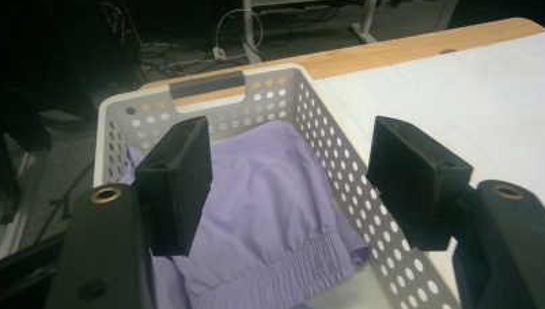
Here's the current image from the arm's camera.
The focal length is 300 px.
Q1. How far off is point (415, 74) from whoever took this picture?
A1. 460 millimetres.

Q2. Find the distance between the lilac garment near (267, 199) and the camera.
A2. 270 millimetres.

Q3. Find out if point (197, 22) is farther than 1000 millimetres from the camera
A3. Yes.

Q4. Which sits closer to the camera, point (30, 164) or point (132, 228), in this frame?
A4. Point (132, 228).

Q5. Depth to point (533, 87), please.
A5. 438 millimetres.

